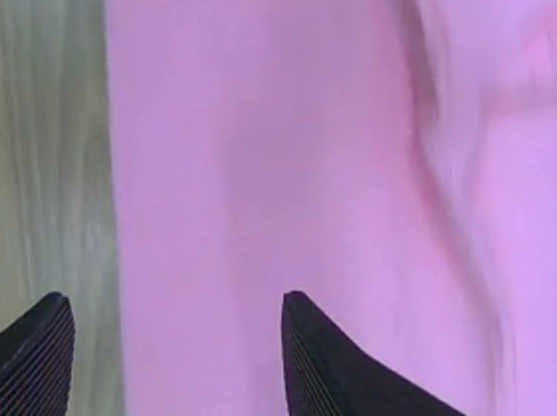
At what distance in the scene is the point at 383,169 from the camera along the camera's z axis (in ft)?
0.766

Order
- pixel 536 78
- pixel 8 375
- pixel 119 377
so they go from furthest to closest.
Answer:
pixel 119 377, pixel 536 78, pixel 8 375

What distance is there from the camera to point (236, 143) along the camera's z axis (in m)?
0.233

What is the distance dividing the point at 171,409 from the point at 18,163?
0.091 meters

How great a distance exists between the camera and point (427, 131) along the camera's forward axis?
0.231m

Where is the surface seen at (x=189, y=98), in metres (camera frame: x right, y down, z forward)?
(-0.027, -0.032, 0.231)

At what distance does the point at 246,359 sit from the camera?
0.244 metres

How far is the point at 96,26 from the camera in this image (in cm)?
22.8

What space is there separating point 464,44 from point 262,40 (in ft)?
0.186

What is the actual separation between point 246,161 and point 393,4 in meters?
0.061

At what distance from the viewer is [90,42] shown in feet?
0.750

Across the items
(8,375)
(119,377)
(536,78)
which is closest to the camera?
(8,375)

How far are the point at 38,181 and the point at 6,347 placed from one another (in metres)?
0.130

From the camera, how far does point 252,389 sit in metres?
0.245

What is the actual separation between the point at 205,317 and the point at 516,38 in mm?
121

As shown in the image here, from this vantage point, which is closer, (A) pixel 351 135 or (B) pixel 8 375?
(B) pixel 8 375

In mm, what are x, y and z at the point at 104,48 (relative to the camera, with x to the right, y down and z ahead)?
(-52, -47, 229)

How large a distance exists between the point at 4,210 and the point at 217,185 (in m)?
0.067

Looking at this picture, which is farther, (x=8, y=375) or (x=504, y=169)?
(x=504, y=169)

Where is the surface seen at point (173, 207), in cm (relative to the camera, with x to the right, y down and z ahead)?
(-3.2, 0.0, 23.6)

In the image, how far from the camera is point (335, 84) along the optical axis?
0.753ft

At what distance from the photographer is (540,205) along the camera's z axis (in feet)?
0.769
